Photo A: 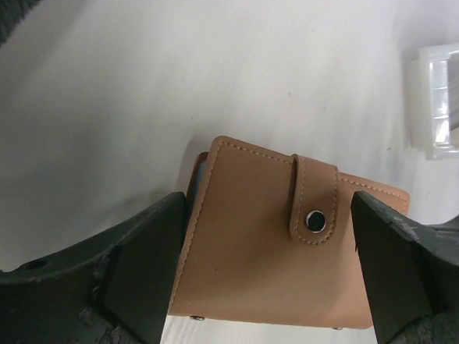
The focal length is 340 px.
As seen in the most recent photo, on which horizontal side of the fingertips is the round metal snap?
Right
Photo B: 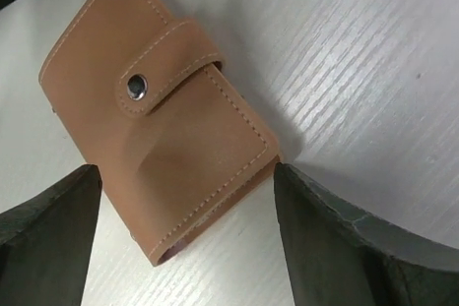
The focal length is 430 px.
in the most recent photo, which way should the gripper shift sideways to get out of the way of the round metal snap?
Right
